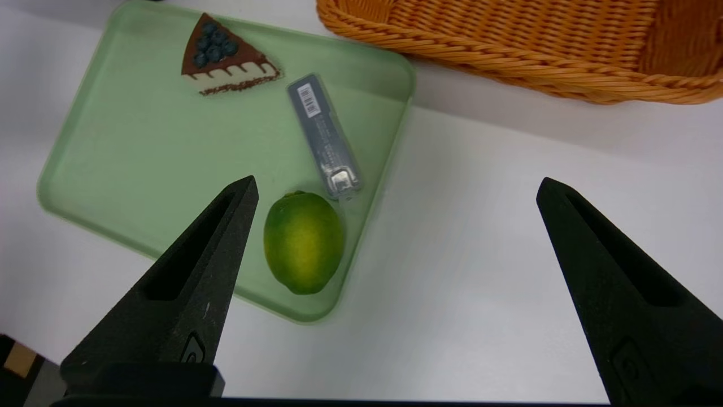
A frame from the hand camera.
Where along the depth axis is the surface at (613,380), counting from the camera (centimetres)? Number only.
Answer: 7.8
How far does the camera sit from the surface at (451,191) (centimetres)? Number only.
Answer: 32.9
How far away from the viewer does the surface at (335,193) sit (centimetres)? Number only.
Answer: 33.4
What's the distance from my viewpoint to the surface at (198,87) (centimetres)? Number only.
Answer: 38.0
Let me know the depth of the surface at (53,199). (in centimetres) Number only.
Answer: 41.9
Depth of the surface at (165,224) from the viewer (centimetres)? Number only.
Answer: 38.2
depth of the surface at (648,94)
(in centimetres) Number only.
Answer: 22.9
Not the pixel distance, the real one: how far is the surface at (451,191) from the surface at (198,87) (centimetres)? Number only.
Answer: 27.9
